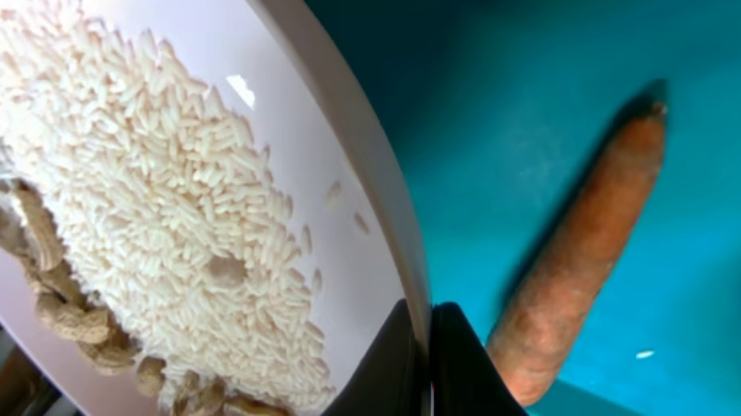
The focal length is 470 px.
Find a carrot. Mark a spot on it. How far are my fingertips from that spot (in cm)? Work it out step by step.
Where the fingertips would meet: pixel (423, 322), depth ≈ 9.5 cm
Carrot: pixel (537, 329), depth ≈ 17.0 cm
Ahead = object depth − fingertip depth = 17.0 − 9.5 = 7.5 cm
Right of the fingertips ≈ 4.0 cm
Down from the fingertips ≈ 2.9 cm
Distance = √(ahead² + right² + down²) = √(7.5² + 4.0² + 2.9²) = 9.0 cm
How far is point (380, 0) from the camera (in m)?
0.130
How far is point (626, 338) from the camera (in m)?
0.177
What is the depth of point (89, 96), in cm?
11.2
